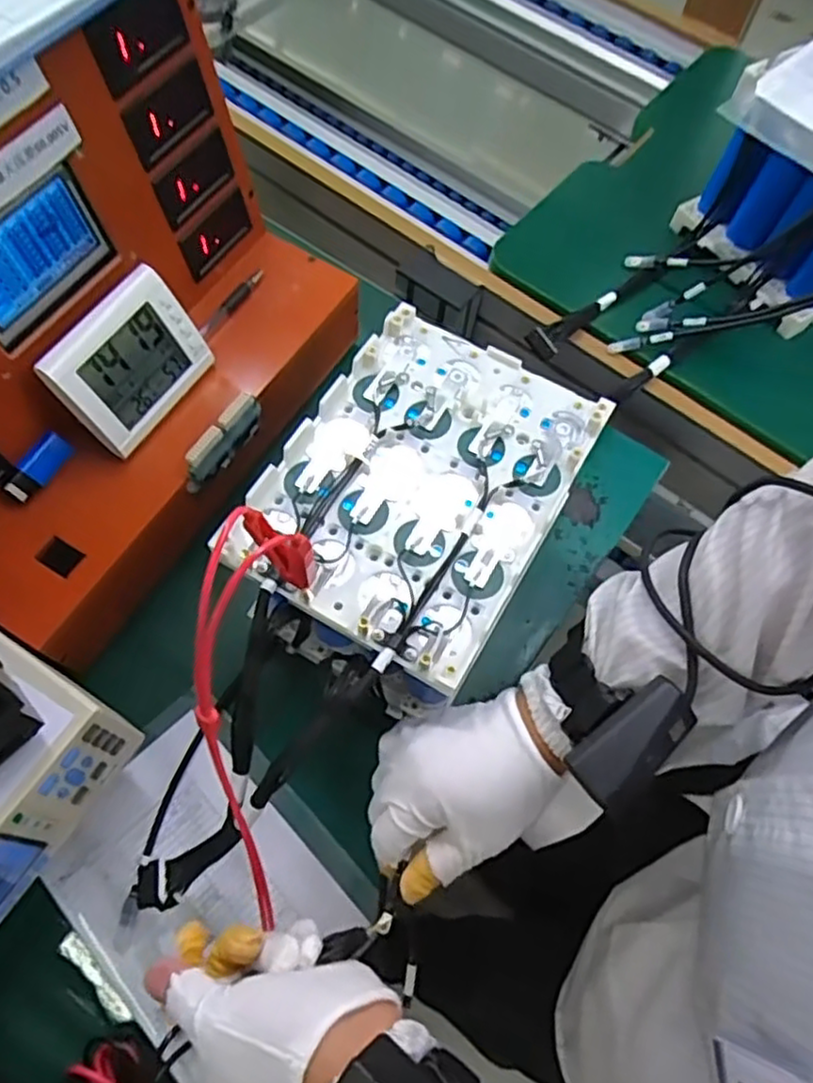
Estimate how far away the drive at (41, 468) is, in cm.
51.6
